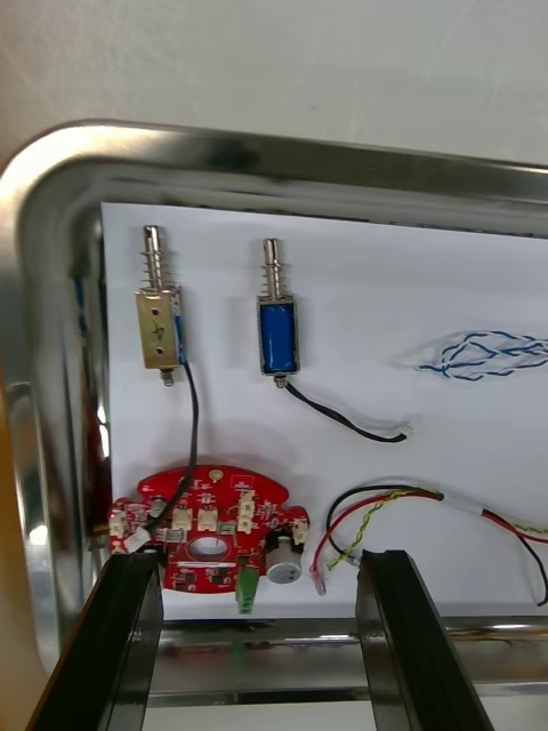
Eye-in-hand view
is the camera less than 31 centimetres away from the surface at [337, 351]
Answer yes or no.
yes
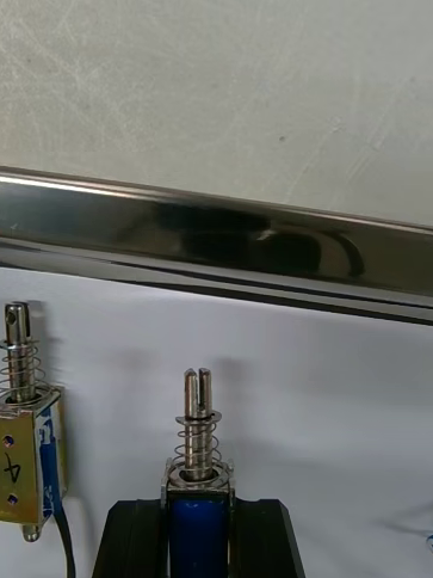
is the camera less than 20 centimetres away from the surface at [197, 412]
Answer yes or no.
yes
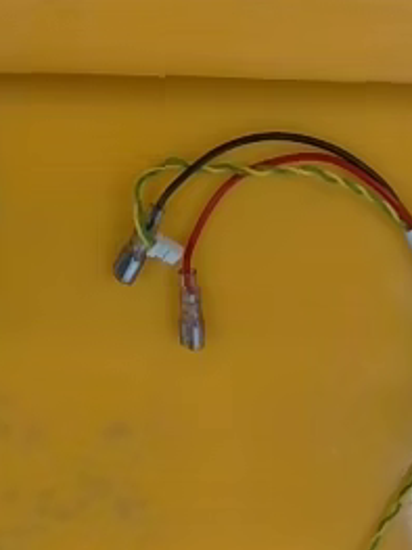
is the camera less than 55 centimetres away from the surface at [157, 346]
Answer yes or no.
yes
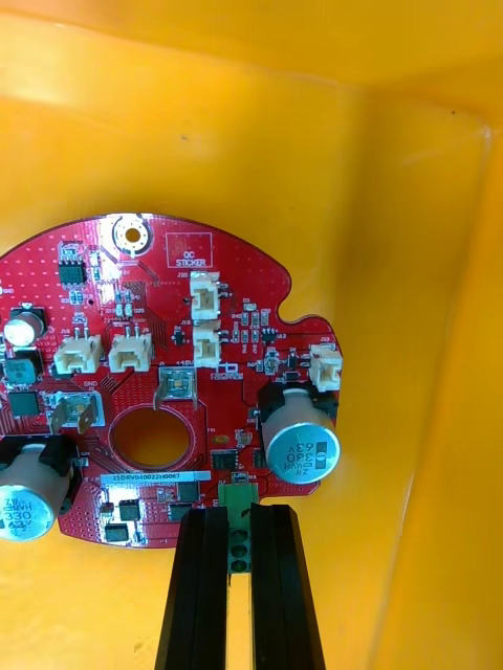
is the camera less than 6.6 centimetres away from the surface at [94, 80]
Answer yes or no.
no
